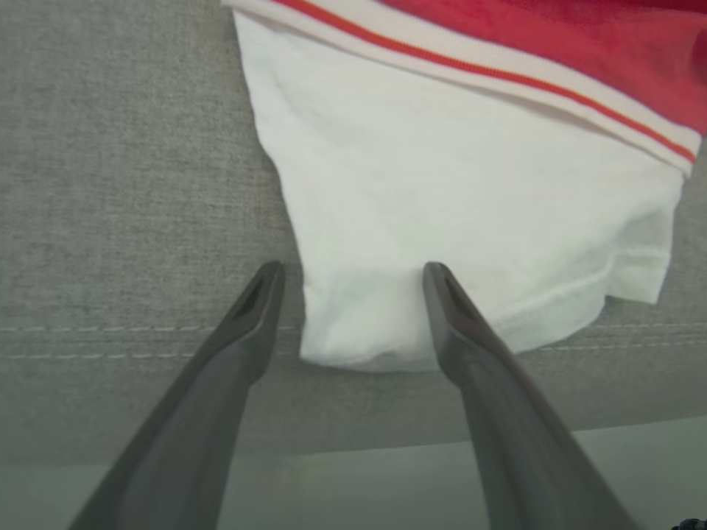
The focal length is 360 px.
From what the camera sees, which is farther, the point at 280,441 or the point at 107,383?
the point at 280,441

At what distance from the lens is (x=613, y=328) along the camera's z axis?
5.18 inches

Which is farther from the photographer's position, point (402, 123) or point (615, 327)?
point (615, 327)

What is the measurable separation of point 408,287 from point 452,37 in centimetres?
8.1

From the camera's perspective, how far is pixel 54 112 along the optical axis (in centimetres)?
9.2

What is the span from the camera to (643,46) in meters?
0.118

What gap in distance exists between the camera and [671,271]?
134 mm

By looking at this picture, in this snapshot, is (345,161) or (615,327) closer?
(345,161)

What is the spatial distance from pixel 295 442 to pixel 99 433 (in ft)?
0.191

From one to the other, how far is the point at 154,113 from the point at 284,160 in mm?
39

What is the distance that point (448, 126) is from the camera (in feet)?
0.376

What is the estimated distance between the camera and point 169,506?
0.172ft

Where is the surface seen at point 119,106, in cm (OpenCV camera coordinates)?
(-6.6, -4.5, 9.6)

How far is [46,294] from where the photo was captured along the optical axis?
0.286 ft

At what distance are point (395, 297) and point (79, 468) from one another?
0.348 ft

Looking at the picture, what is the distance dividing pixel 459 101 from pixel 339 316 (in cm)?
7.9

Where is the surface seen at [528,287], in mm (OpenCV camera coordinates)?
(56, 7, 117)

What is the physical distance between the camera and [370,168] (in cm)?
10.8

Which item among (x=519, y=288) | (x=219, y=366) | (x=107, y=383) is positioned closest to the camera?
(x=219, y=366)

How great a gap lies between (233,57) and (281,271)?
0.069m

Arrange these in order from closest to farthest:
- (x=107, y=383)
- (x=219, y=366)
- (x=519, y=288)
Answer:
(x=219, y=366) < (x=107, y=383) < (x=519, y=288)

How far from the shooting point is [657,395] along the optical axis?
144 millimetres

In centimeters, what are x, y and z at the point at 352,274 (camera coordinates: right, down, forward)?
(0.0, 0.3, 10.5)
